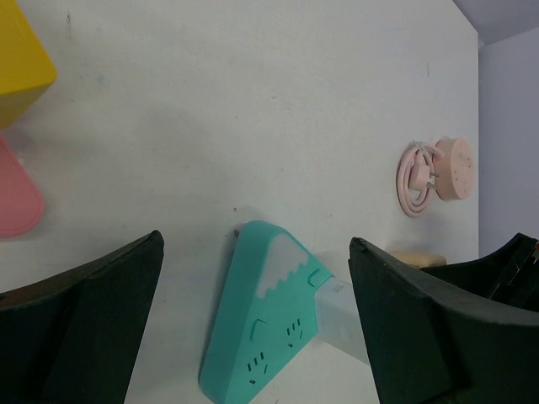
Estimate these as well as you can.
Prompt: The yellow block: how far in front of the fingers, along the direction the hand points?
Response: Looks like 2 centimetres.

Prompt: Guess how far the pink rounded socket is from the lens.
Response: Somewhere near 17 centimetres.

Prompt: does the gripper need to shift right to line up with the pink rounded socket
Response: No.

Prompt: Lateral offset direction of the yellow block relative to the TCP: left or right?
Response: Left for the yellow block.

